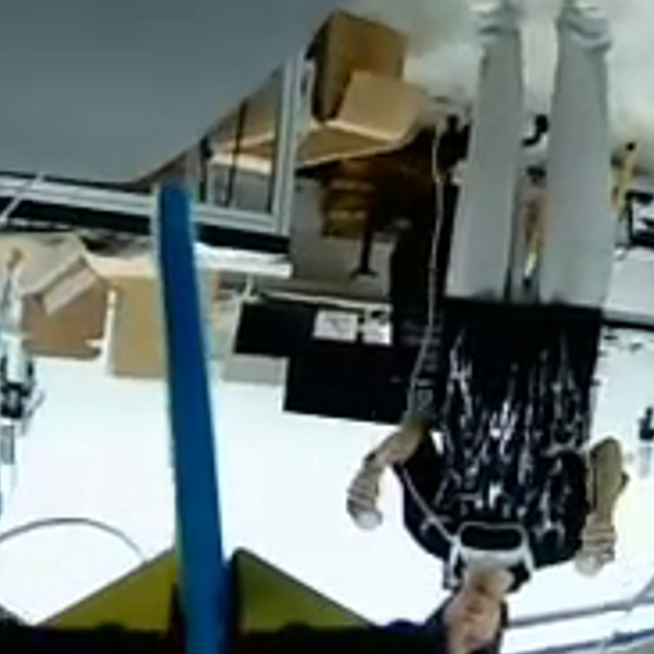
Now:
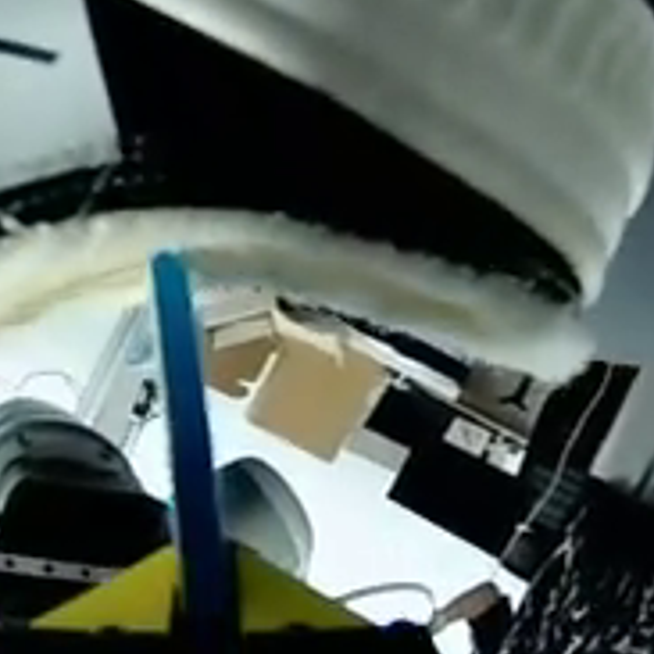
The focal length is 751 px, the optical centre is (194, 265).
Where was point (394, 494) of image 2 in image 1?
[290, 407]
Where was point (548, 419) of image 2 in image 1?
[399, 273]
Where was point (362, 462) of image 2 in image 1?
[247, 388]
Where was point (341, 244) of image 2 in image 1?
out of view
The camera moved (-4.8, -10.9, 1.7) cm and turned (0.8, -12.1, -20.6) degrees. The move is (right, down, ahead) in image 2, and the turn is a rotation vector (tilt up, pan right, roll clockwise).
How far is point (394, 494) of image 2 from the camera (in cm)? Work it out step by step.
Same point in image 1: (290, 407)
Lens distortion: too large to triangulate
Estimated depth: about 309.2 cm
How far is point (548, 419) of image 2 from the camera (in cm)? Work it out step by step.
Same point in image 1: (399, 273)
Lens distortion: too large to triangulate
Estimated depth: about 227.8 cm
